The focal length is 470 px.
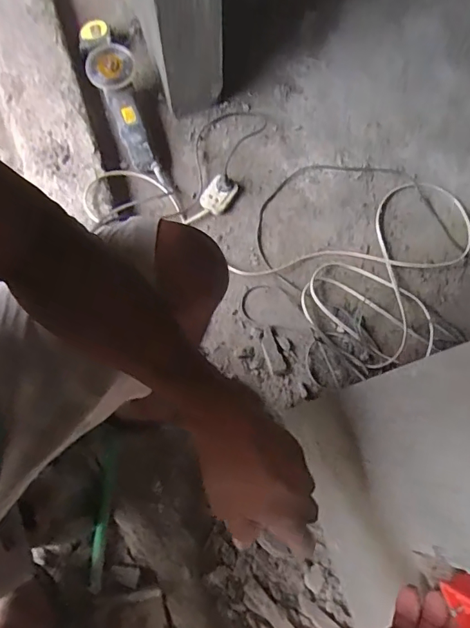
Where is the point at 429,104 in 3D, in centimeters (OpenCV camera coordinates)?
(45.3, -48.7, 109.1)

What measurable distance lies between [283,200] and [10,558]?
80.7cm

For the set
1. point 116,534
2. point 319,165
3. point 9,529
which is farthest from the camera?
point 319,165

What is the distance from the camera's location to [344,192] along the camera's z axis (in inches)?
40.19

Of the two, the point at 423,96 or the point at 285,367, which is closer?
the point at 285,367

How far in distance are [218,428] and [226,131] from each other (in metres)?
0.883

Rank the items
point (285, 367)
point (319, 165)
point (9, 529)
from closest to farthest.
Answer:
point (9, 529) → point (285, 367) → point (319, 165)

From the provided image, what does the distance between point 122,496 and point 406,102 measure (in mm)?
1064

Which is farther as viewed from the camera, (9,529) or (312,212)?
(312,212)

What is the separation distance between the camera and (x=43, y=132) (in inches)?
40.06

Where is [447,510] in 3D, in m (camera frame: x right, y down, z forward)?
(0.135, 0.125, 0.298)

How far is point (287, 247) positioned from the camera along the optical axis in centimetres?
99.5

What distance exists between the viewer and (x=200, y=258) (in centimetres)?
47.2

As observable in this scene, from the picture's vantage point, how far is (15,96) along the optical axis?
3.406ft

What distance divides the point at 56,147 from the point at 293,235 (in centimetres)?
54.5

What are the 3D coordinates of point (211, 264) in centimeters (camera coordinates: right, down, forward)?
(-2.4, -5.0, 47.5)

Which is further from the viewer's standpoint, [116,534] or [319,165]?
[319,165]

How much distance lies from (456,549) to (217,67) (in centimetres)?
101.1

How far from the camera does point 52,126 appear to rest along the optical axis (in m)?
1.011

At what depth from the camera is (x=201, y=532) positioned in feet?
2.677

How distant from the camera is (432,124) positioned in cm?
110.1

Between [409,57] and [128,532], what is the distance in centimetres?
127.7

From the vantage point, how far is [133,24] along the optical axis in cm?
115.7
